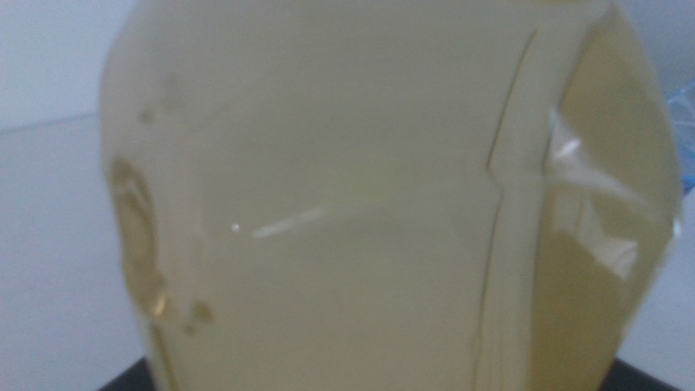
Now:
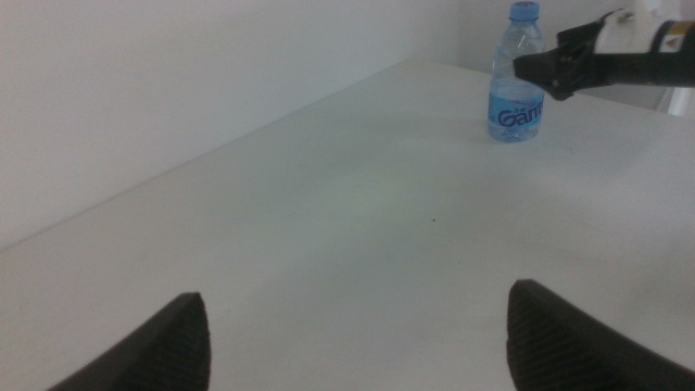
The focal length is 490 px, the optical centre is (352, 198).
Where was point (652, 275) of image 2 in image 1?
out of view
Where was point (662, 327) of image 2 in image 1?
out of view
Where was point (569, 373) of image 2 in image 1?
on the gripper
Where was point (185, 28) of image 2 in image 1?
out of view
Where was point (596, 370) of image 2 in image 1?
on the gripper
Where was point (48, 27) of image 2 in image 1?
out of view
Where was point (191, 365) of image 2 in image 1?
on the gripper
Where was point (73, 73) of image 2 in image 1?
out of view
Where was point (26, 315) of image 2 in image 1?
out of view
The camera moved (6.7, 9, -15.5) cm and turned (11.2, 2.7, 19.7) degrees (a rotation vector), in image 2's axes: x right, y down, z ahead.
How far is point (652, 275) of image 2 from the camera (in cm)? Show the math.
Same point in image 1: out of view, so can't triangulate
Depth ≈ 41.7 cm
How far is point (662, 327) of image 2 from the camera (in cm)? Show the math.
Same point in image 1: out of view, so can't triangulate
Depth ≈ 37.3 cm
